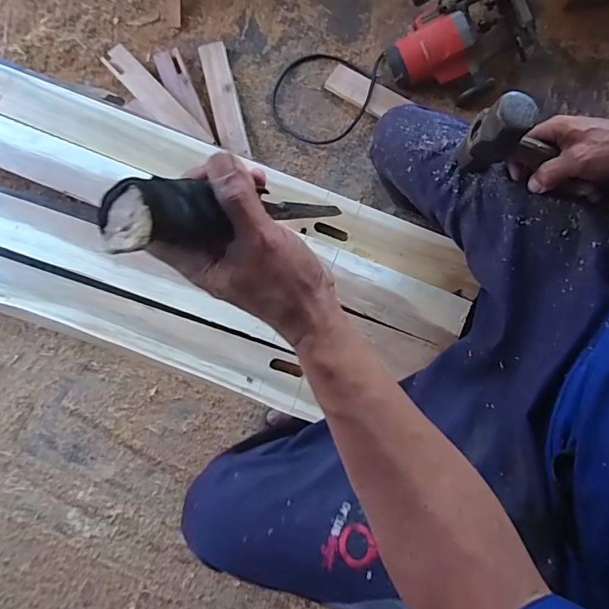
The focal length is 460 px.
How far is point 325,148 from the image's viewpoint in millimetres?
1064

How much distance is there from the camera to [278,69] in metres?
1.097

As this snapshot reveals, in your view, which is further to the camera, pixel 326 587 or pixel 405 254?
pixel 405 254

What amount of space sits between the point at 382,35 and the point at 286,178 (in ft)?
2.504

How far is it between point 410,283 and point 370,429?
267 millimetres

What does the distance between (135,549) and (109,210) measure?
1.030 m

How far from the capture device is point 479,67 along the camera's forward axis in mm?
938

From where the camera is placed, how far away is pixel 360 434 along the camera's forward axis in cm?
29.8

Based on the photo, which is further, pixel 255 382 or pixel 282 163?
pixel 282 163

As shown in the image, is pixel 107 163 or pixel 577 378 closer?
pixel 577 378

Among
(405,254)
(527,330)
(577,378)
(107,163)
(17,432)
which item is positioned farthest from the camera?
(17,432)

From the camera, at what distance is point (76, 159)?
596 mm

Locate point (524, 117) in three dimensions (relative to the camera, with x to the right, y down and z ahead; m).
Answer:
(0.198, -0.169, 0.373)

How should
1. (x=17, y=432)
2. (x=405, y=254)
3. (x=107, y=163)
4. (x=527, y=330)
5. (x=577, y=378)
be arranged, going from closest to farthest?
(x=577, y=378) → (x=527, y=330) → (x=405, y=254) → (x=107, y=163) → (x=17, y=432)

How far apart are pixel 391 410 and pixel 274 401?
0.254 m

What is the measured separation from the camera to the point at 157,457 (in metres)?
1.101

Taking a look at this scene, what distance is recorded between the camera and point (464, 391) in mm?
483

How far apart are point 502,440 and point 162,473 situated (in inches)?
32.97

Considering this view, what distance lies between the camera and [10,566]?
3.786 ft

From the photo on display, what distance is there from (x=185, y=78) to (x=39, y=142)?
2.013ft

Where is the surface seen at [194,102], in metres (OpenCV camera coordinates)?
(-0.258, -0.495, 1.092)

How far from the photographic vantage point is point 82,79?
3.840 ft

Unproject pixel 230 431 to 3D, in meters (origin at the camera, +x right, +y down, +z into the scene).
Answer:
(-0.144, 0.254, 1.076)
